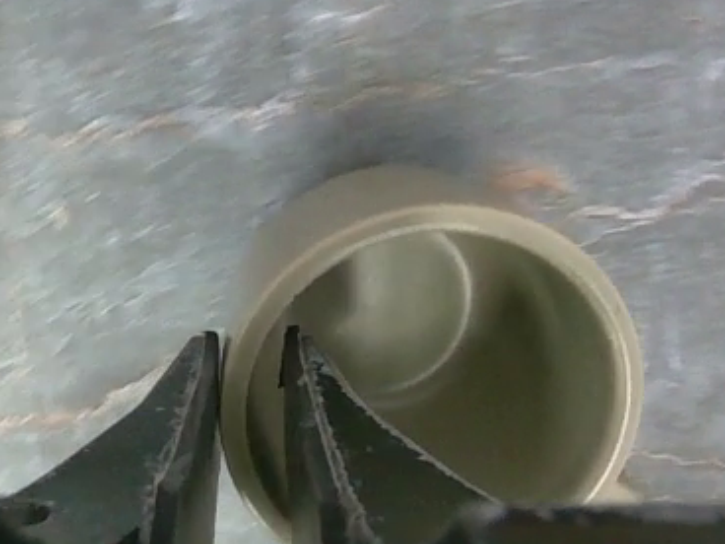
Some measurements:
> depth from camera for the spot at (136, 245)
172 mm
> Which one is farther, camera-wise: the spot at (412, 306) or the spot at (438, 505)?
the spot at (412, 306)
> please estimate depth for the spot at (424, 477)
87 mm
